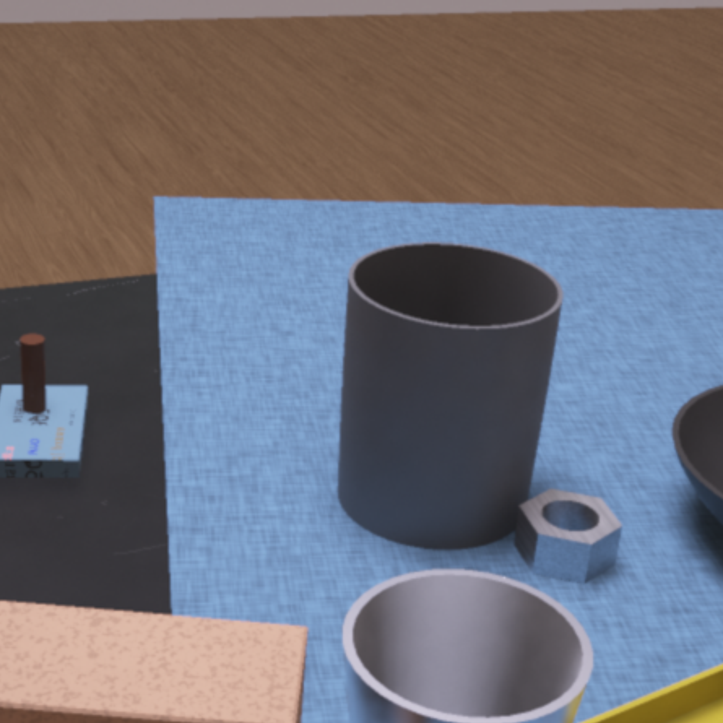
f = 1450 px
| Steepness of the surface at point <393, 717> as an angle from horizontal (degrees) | 82° |
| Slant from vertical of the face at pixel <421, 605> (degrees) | 8° |
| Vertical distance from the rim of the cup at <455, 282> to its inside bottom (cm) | 10.2 cm |
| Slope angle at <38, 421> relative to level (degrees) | 1° |
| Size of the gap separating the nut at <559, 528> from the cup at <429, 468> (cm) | 0.6 cm |
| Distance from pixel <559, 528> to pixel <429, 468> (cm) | 6.0 cm |
